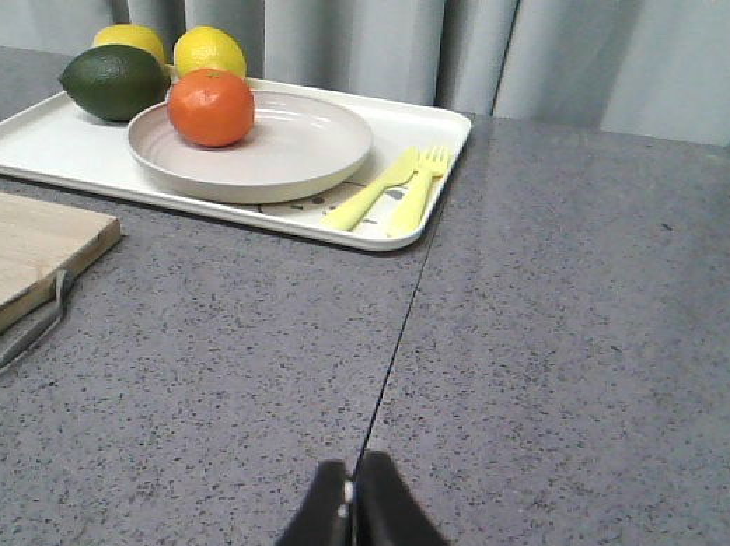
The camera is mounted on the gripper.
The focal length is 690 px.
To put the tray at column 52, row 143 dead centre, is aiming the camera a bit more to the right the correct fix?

no

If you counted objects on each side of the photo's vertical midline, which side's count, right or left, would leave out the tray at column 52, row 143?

right

